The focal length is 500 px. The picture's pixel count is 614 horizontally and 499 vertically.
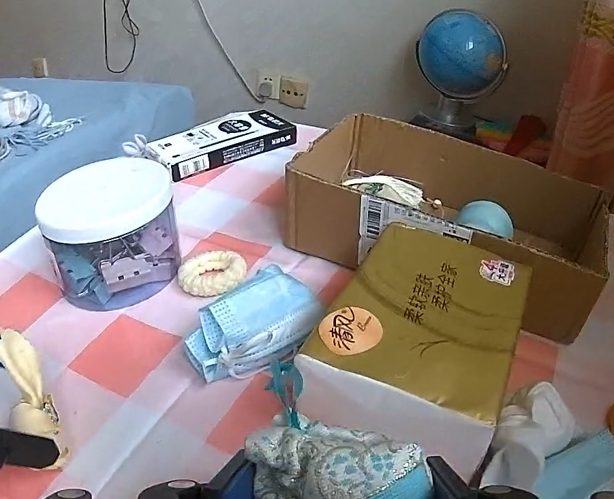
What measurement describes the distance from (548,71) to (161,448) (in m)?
1.257

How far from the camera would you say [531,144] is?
109.1 centimetres

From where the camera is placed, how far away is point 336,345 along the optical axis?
0.748 feet

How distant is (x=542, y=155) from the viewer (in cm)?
104.3

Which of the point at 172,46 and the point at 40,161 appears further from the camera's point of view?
the point at 172,46

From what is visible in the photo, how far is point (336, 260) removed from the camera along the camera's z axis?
1.224 feet

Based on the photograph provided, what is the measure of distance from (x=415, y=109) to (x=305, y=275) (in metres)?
1.105

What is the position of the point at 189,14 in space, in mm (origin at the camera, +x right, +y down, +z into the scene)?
(-375, -762, 1476)

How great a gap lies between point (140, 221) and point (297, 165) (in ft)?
0.381

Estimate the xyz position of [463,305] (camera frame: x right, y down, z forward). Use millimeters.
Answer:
(80, 28, 252)

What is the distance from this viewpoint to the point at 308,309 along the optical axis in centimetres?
30.5

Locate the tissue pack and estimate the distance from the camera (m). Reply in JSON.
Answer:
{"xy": [420, 323], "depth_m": 0.239}

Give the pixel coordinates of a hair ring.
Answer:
[213, 273]

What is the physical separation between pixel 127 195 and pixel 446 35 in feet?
3.072

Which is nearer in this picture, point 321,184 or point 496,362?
point 496,362

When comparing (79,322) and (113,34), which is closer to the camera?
(79,322)

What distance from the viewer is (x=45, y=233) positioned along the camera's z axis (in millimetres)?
307

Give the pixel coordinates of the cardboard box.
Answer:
(447, 219)

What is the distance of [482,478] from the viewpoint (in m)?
0.208

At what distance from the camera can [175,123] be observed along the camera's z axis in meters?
0.993
